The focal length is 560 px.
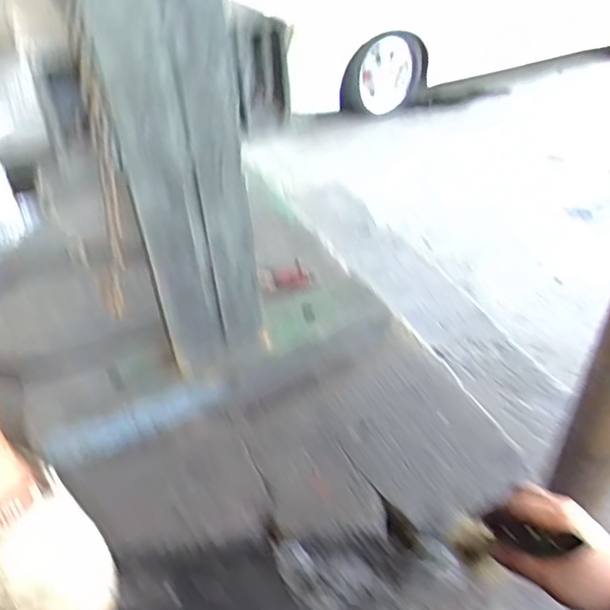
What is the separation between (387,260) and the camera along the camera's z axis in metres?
2.10

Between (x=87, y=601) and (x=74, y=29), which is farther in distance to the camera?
(x=87, y=601)

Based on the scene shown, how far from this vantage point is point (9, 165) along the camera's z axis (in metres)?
1.42

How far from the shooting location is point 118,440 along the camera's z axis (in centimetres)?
82.2

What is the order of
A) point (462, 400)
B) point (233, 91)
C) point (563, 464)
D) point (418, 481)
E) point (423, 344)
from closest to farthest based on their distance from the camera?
1. point (233, 91)
2. point (418, 481)
3. point (462, 400)
4. point (423, 344)
5. point (563, 464)

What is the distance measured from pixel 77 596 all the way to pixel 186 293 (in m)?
0.38

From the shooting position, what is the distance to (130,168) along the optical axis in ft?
2.06

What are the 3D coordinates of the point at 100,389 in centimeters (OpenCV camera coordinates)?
(-30.2, 12.5, 83.5)

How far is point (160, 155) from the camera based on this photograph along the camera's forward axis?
63.5 cm

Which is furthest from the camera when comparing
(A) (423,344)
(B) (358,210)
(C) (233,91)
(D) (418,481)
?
(B) (358,210)

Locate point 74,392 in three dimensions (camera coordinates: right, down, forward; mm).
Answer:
(-344, 130, 844)

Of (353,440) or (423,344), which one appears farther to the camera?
(423,344)

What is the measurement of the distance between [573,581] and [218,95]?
564 millimetres

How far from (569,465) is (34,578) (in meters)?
1.13

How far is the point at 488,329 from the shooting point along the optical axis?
1.84m

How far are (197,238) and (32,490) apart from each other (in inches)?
13.94

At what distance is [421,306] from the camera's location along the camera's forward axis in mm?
1977

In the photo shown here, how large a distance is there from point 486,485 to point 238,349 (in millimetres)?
394

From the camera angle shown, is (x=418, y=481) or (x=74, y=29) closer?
(x=74, y=29)

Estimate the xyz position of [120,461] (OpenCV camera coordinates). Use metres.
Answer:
(-0.264, 0.224, 0.815)

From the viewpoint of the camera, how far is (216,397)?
2.845 ft

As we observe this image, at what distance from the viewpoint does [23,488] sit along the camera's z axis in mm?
659

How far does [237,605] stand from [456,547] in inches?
16.32
